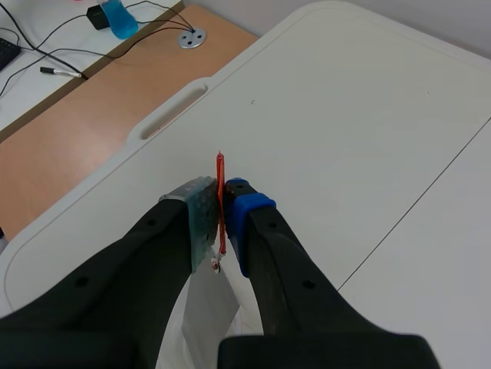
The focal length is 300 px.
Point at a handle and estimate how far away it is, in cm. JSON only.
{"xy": [195, 90], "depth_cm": 39.6}
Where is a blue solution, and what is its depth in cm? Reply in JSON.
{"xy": [123, 24], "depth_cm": 78.5}
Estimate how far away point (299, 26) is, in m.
0.411
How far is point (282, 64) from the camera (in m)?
0.387
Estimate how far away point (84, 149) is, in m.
0.657
